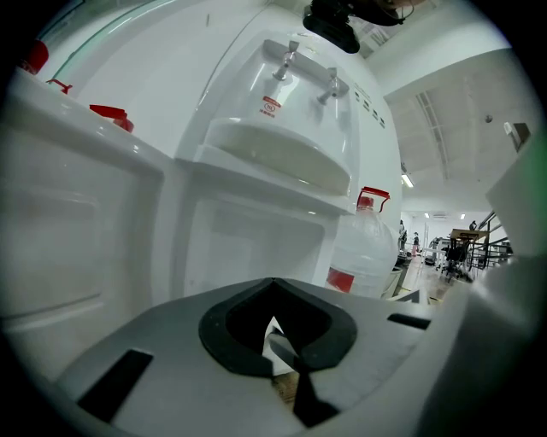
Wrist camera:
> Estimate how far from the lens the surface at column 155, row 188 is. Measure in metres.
The depth is 0.110 m.
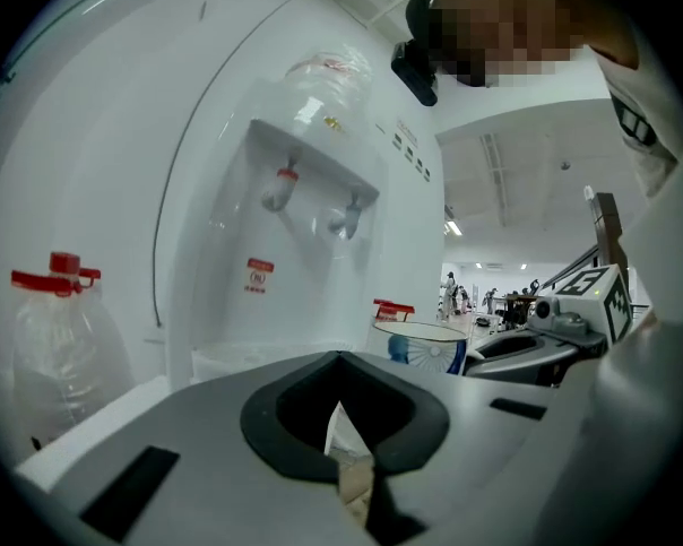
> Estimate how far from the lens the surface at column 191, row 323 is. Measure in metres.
The depth is 0.138 m.
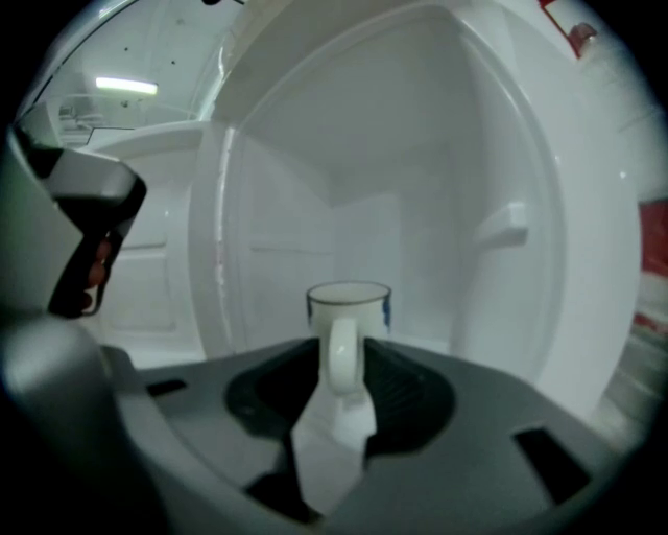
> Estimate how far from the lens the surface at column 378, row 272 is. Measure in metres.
The depth is 0.224 m.
